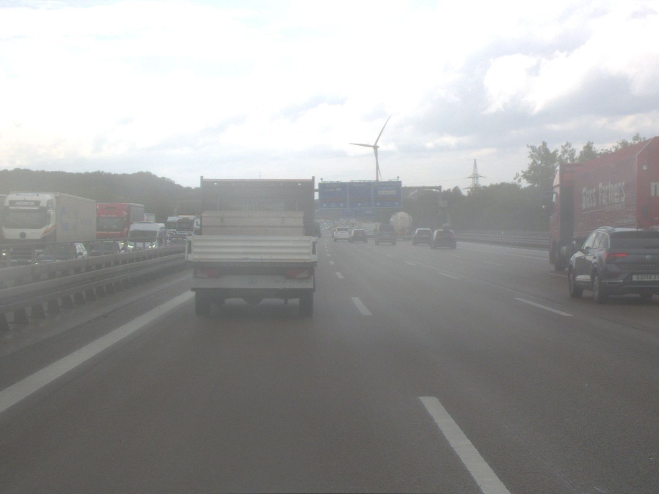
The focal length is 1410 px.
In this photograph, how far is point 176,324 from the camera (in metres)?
20.7

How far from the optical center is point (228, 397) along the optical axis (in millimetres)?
12123

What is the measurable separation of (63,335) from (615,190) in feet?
90.6

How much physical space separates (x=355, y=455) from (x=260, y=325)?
11843 millimetres

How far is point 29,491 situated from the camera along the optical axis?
7799 mm

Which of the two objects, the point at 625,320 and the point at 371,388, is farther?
the point at 625,320

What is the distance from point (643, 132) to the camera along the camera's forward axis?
123ft

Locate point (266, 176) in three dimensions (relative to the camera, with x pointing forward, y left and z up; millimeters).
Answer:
(23425, 1051, 1165)

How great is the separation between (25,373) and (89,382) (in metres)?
0.94

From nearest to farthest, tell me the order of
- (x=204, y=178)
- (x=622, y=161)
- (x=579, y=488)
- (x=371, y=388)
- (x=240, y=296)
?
(x=579, y=488), (x=371, y=388), (x=240, y=296), (x=204, y=178), (x=622, y=161)

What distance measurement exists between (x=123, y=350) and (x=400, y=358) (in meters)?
3.30

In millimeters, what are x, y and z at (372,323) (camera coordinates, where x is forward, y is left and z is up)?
(21135, -646, -1137)

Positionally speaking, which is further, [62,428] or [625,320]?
[625,320]

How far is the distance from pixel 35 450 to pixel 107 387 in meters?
3.64

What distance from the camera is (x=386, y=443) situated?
9.61 metres

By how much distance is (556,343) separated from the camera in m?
17.8

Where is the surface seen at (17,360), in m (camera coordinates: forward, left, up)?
(15.20, 3.36, -1.22)

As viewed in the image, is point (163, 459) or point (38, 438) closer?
point (163, 459)

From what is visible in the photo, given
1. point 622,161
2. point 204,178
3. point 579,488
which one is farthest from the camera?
point 622,161

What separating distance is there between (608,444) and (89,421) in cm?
383

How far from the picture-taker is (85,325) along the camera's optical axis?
65.6 ft

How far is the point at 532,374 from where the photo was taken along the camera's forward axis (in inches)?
568

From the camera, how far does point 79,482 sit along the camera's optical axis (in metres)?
8.15
